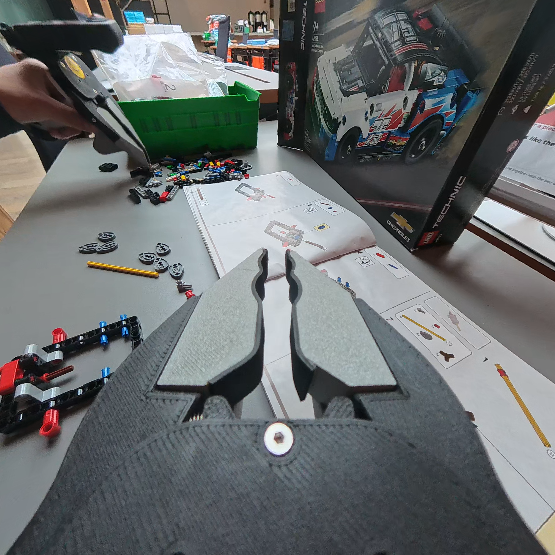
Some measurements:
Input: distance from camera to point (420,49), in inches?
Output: approx. 9.1 in
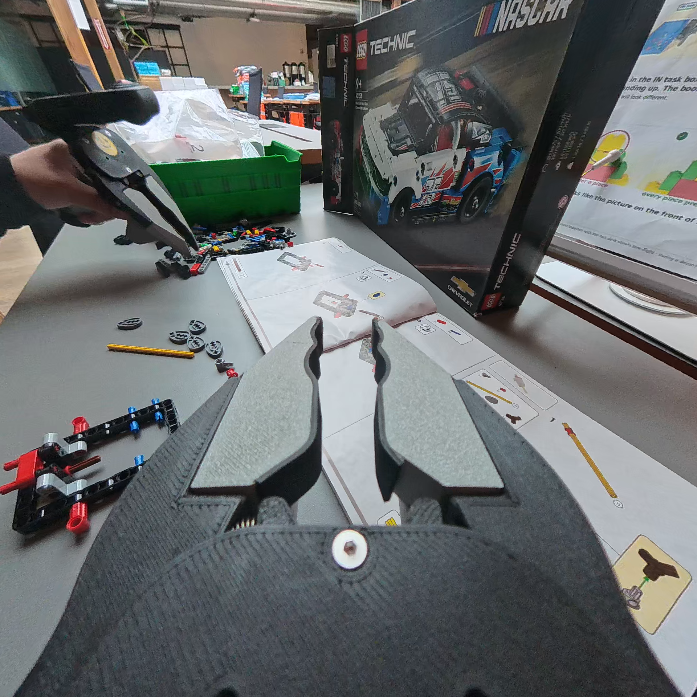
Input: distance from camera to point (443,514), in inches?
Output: approx. 2.6 in
